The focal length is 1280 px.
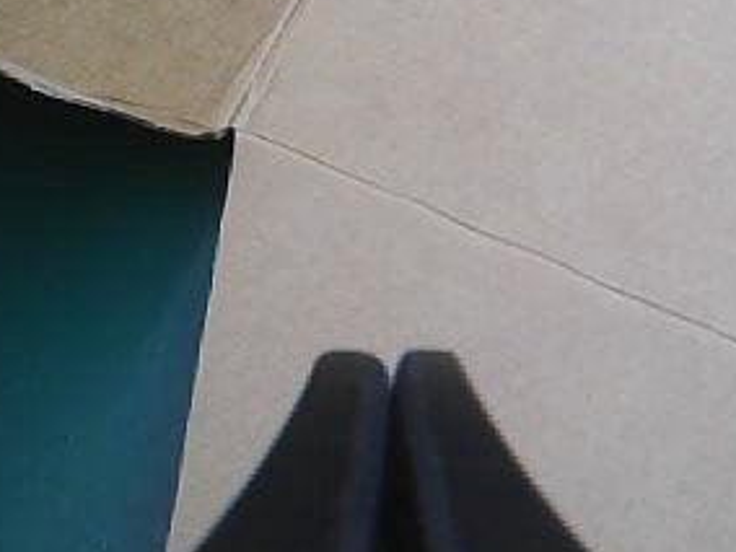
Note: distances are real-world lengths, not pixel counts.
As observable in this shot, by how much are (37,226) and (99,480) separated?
0.058m

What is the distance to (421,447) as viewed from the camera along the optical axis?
0.101m

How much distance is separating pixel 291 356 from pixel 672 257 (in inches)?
3.48

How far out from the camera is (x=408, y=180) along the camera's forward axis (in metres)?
0.295

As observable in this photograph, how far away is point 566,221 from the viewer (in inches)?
11.52

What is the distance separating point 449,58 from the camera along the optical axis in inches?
12.14

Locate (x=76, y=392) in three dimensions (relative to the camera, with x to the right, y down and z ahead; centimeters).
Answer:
(-6.1, 2.4, 27.3)

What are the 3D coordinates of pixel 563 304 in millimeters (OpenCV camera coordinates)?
(43, 6, 285)

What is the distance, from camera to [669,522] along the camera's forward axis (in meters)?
0.268

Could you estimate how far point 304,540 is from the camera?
0.088 meters

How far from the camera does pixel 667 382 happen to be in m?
0.279

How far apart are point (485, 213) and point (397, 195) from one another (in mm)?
21

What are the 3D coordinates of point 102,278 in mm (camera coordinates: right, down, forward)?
(-58, 0, 282)

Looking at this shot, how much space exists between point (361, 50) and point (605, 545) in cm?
12.6

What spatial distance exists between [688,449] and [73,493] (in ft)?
0.413

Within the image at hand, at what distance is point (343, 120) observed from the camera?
30.0 cm

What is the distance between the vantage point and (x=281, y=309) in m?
0.282

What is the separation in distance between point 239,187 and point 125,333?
42mm
